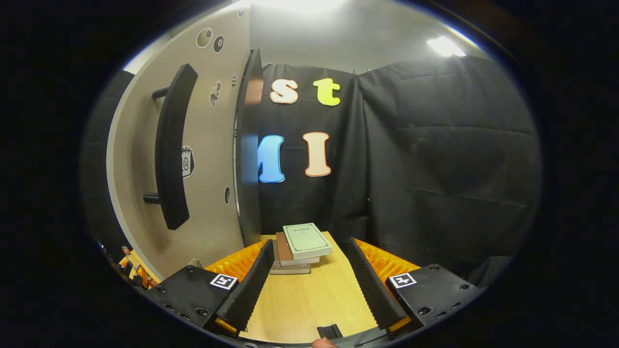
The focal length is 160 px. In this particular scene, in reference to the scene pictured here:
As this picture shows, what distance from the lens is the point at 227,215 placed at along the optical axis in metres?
0.288

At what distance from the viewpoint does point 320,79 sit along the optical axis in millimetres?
876

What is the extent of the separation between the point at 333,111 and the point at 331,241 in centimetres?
88.6

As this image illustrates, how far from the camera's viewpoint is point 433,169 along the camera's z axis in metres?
0.563

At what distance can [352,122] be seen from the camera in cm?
90.6

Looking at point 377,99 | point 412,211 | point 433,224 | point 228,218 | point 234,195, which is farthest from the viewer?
point 377,99

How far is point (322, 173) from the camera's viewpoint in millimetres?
912

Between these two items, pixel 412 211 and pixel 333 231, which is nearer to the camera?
pixel 412 211

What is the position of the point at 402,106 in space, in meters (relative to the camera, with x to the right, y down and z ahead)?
(0.514, -0.448, 0.656)

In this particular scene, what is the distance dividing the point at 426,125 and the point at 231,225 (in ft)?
2.979

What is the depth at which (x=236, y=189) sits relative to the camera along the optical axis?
1.192 feet

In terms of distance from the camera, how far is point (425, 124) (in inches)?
22.35

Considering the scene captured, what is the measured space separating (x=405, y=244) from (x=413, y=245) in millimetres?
58

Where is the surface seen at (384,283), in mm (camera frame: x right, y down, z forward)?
(46, 74, 64)

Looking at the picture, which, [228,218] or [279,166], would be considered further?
[279,166]

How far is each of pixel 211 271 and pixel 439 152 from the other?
2.763 feet

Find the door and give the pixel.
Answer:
(193, 159)

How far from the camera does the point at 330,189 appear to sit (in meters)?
0.931
